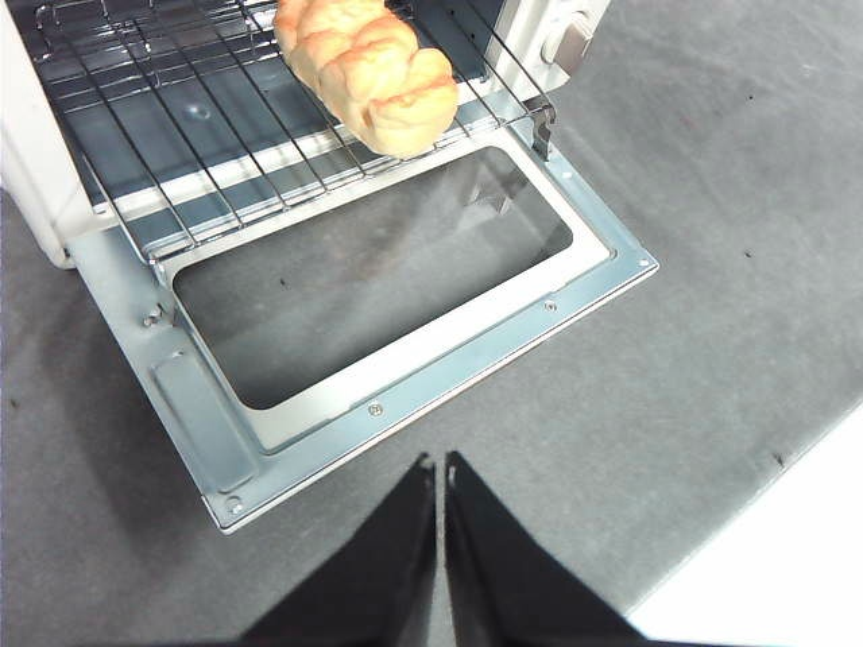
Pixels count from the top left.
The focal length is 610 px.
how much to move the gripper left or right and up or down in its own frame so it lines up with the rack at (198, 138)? 145 millimetres left, 47 millimetres up.
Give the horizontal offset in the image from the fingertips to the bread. 25 millimetres left.
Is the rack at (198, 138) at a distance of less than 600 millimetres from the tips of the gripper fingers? Yes.
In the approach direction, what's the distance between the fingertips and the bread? Approximately 208 millimetres.
